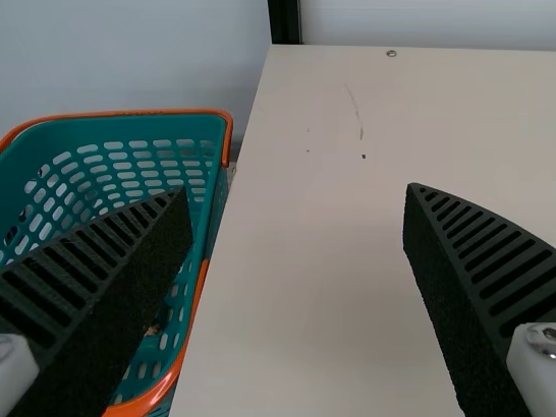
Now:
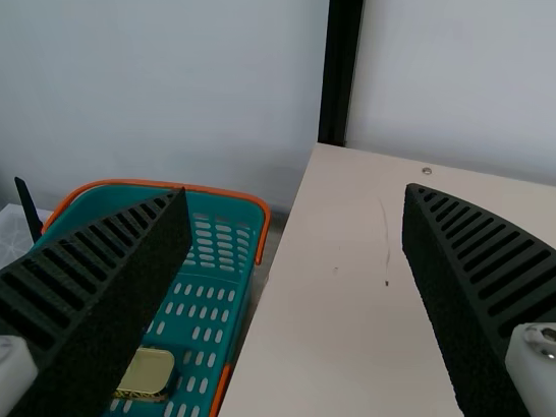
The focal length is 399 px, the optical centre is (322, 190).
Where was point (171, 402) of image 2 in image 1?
[165, 333]
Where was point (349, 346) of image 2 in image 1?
[332, 217]
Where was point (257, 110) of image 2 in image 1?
[202, 21]
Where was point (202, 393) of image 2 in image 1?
hidden
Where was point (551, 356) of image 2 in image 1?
on the gripper
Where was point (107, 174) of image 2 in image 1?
hidden
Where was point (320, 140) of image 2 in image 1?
[274, 41]
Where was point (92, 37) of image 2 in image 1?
out of view
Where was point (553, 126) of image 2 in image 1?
out of view
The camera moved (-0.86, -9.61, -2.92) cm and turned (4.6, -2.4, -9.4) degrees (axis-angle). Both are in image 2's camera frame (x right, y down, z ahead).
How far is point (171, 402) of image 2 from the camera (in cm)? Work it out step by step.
Match in image 1: (165, 333)
Lens distortion: small
Without the rotation = (165, 333) rotated by (-4.6, 2.4, 9.4) degrees = (156, 340)
Parallax in y = 340 - 402 = -62 px
Pixels from centre = 340 - 190 = 150 px
Depth = (focal length * move down - pixels from centre * move ahead) / parallax = (399 * (-9.61) - 150 * (-2.92)) / (-62) = (-3834.39 - (-438)) / (-62) = -3396.39 / (-62) = 54.8 cm
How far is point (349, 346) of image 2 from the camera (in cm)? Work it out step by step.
Match in image 1: (332, 217)
Lens distortion: small
Without the rotation = (332, 217) rotated by (-4.6, 2.4, 9.4) degrees = (342, 252)
Parallax in y = 252 - 346 = -94 px
Pixels from centre = 252 - 190 = 62 px
Depth = (focal length * move down - pixels from centre * move ahead) / parallax = (399 * (-9.61) - 62 * (-2.92)) / (-94) = (-3834.39 - (-181.04)) / (-94) = -3653.35 / (-94) = 38.9 cm
